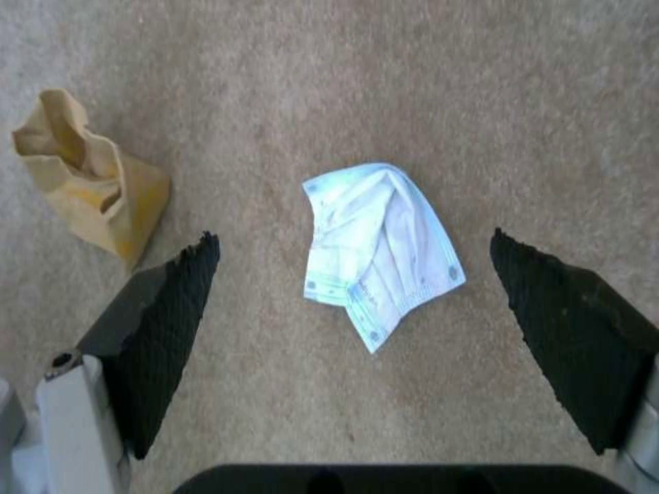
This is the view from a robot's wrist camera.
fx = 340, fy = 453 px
**Question:** The paper bag @ column 96, row 185 and the point at column 307, row 250: which of them is farther from the lens?
[1] the point at column 307, row 250
[2] the paper bag @ column 96, row 185
**Answer:** 2

**Question:** Find the distance between the point at column 271, row 361 and the camera.
[1] 14.3 cm
[2] 31.2 cm
**Answer:** 2

**Question:** Could you estimate how far the point at column 483, row 366 is from the camera?
[1] 25.5 cm
[2] 17.6 cm
[3] 37.1 cm
[4] 12.1 cm
**Answer:** 1

**Question:** Checking: how far is the point at column 582, row 171 from my camera right now?
[1] 44.9 cm
[2] 24.7 cm
**Answer:** 2

**Question:** does the point at column 401, row 232 exceed 60 cm in distance from the camera
[1] No
[2] Yes
**Answer:** 1

**Question:** Quick one: depth of the point at column 171, row 210?
[1] 77.1 cm
[2] 17.5 cm
[3] 36.7 cm
**Answer:** 3

